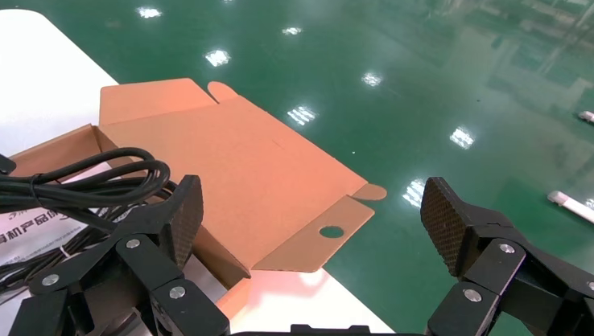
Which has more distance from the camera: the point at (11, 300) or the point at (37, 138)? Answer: The point at (37, 138), it's more distant.
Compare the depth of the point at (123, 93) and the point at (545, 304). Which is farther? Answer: The point at (123, 93), by depth.
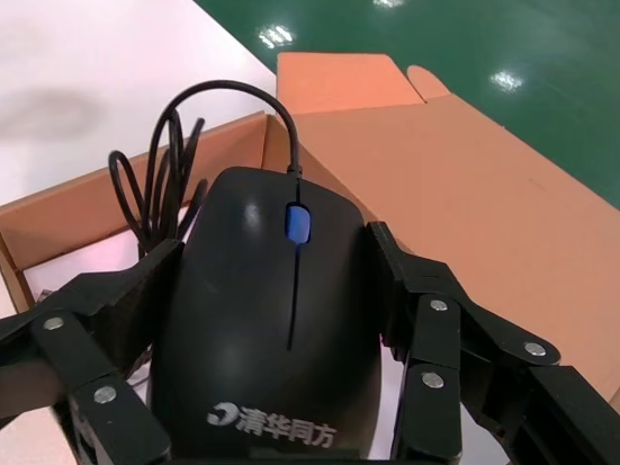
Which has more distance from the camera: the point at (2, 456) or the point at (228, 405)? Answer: The point at (2, 456), it's more distant.
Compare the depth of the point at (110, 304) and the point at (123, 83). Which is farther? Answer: The point at (123, 83), by depth.
